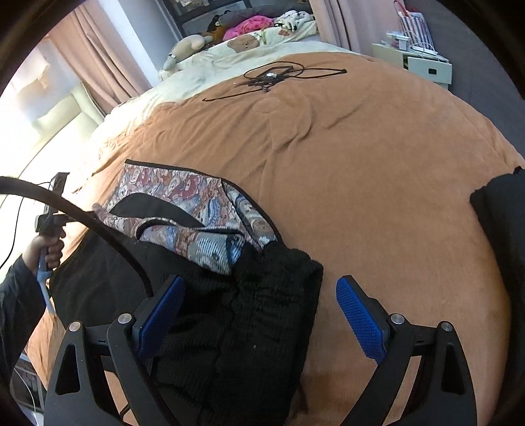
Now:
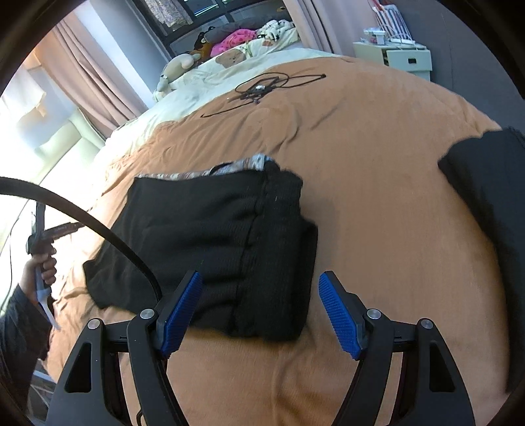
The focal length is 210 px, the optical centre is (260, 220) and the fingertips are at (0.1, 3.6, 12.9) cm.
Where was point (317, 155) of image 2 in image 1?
[333, 161]
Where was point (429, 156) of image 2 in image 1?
[458, 182]
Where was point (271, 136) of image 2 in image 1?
[279, 130]
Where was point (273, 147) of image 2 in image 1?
[280, 145]
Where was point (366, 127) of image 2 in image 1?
[390, 136]
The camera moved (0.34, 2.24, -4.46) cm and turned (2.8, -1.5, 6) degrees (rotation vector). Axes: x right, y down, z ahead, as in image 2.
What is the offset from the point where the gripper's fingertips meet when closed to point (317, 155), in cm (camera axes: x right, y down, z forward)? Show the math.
Same point in image 1: (333, 161)
Lens distortion: too large to triangulate
Depth by eye ~ 25.6 cm
Right of the camera ~ 7.4 cm
Down from the camera ~ -8.4 cm
From the fingertips = (right, down, depth) - fingertips = (7.4, -8.4, 25.6) - (0.1, 3.6, 12.9) = (7.3, -12.0, 12.7) cm
Would the fingertips close on that exact spot? no
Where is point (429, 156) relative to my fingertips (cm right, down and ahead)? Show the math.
Same point in image 1: (458, 182)
Lens distortion: too large to triangulate
Depth by eye ~ 18.2 cm
Right of the camera ~ 20.4 cm
Down from the camera ~ -7.8 cm
From the fingertips = (right, down, depth) - fingertips = (20.4, -7.8, 18.2) - (0.1, 3.6, 12.9) = (20.3, -11.4, 5.3) cm
Would the fingertips close on that exact spot? no
